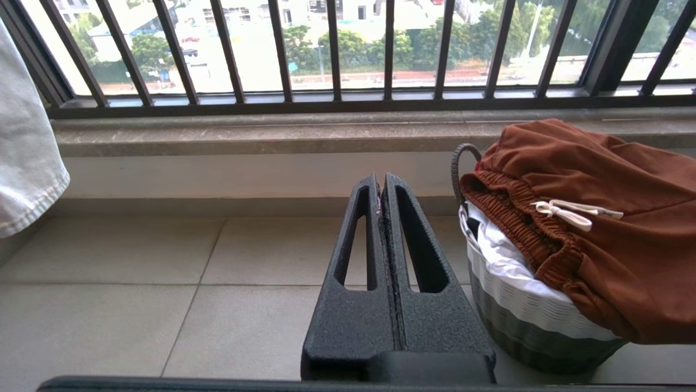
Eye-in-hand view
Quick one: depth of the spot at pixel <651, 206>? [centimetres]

50.0 cm

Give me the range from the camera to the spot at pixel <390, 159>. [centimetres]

90.8 cm

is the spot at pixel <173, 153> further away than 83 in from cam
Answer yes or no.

No

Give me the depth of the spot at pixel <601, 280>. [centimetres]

44.3 cm

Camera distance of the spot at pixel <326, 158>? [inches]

35.9 in

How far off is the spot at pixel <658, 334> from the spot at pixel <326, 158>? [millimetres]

705 mm

